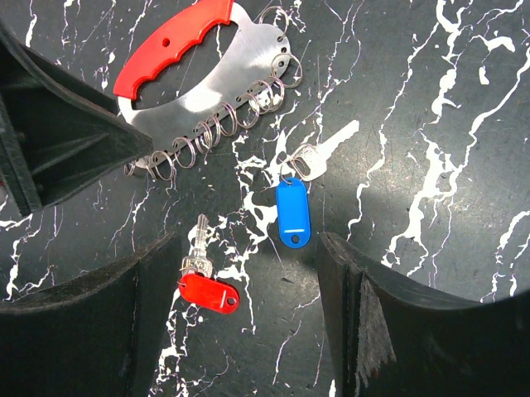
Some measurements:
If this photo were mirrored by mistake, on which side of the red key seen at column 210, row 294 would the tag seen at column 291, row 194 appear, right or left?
left

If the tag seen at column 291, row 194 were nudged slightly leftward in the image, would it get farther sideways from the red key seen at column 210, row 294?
no

